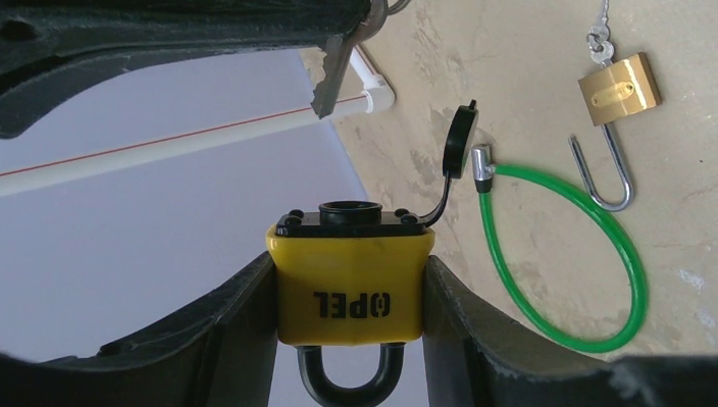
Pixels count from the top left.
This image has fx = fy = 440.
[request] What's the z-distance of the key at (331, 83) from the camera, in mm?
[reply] 118 millimetres
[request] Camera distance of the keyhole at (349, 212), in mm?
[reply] 127 millimetres
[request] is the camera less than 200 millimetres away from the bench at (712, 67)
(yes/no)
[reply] no
